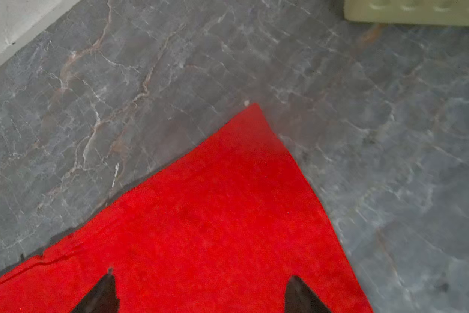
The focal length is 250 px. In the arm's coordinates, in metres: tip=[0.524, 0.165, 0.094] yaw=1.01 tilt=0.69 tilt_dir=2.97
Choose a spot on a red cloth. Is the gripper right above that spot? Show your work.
Red cloth: at (203, 239)
Where the gripper would land: (235, 241)
Offset right in the image ~ -0.022 m
Offset up in the image ~ 0.001 m
Image right, in the arm's axes = (cos(yaw), sin(yaw)) = (cos(1.01), sin(1.01)) = (0.532, 0.847)
Image up, in the arm's axes = (-sin(yaw), cos(yaw)) = (-0.847, 0.532)
Move = offset right * image right + offset up * image up = -0.022 * (0.532, 0.847) + 0.001 * (-0.847, 0.532) = (-0.013, -0.018) m
New position = tip + move = (0.524, 0.165) + (-0.013, -0.018) = (0.511, 0.147) m
Length of the move = sqrt((-0.013)**2 + (-0.018)**2) = 0.022 m
Lined up (within 0.02 m)? 0.022 >= 0.02, so no
